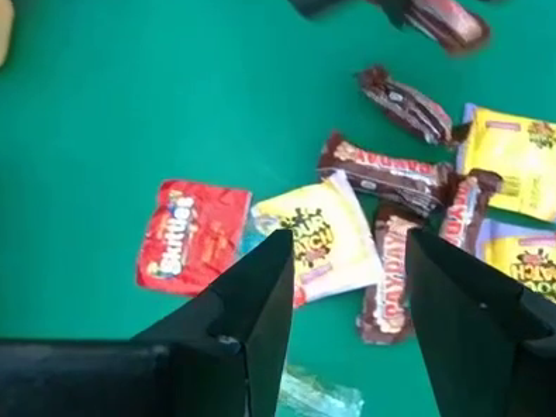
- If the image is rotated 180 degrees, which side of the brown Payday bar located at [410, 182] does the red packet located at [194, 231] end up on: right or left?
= right
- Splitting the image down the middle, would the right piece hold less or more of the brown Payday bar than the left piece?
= more
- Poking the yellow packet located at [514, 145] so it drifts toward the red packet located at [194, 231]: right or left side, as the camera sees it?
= right
